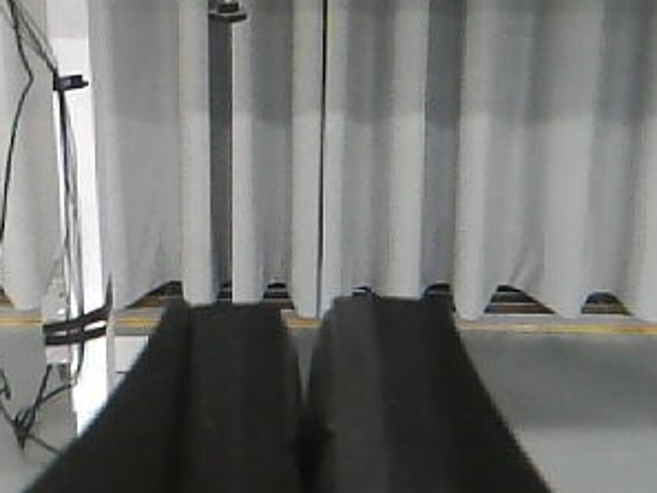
How far away from the viewer does the point at column 293, row 284 sit?
A: 1.0 metres
B: 0.5 metres
C: 1.9 metres
D: 3.6 metres
C
Of the point at column 54, row 288 and the point at column 549, row 443, which one is farther from the camera?
A: the point at column 54, row 288
B: the point at column 549, row 443
B
Looking at this photo, what's the depth of the point at column 85, row 268?
A: 1.3 metres
B: 0.9 metres
A
